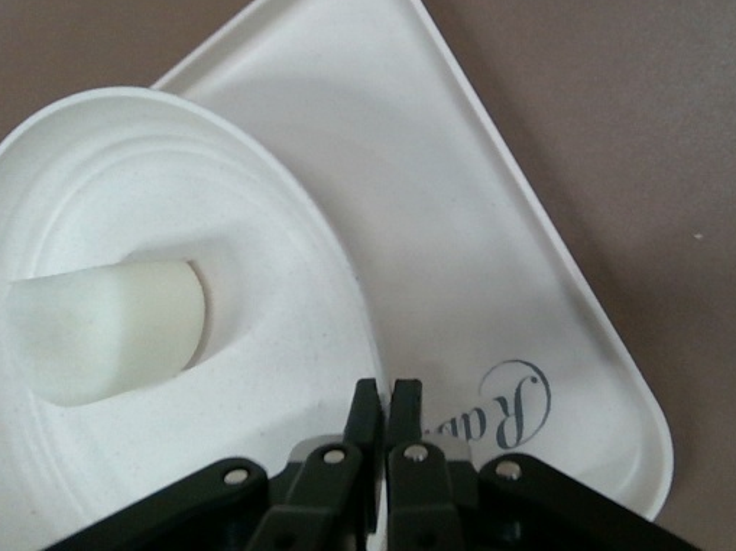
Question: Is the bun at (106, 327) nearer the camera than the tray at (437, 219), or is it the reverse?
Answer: That would be the bun.

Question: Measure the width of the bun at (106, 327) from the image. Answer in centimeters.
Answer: About 3.8 cm across.

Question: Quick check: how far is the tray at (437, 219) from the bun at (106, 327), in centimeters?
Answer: Straight line: 10.8 cm.

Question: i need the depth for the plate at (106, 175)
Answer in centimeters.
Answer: Maybe 18.0 cm.

